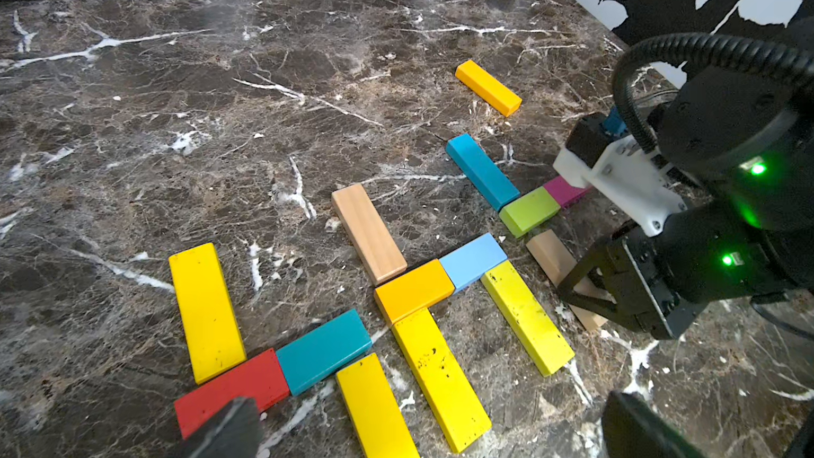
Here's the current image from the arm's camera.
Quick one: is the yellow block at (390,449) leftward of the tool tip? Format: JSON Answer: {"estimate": true}
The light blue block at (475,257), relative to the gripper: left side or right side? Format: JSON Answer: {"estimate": "right"}
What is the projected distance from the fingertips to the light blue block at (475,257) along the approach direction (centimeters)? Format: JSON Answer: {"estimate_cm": 20.1}
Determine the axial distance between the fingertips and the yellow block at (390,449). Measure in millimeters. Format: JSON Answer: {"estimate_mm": 74}
